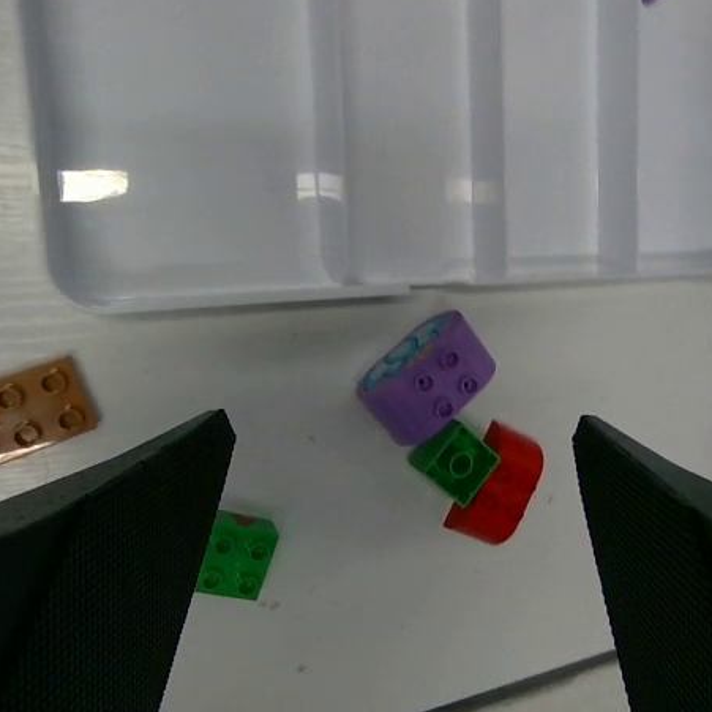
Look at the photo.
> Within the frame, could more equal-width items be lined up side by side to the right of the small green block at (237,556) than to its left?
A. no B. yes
B
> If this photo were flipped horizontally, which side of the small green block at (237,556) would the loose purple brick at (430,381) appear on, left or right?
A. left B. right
A
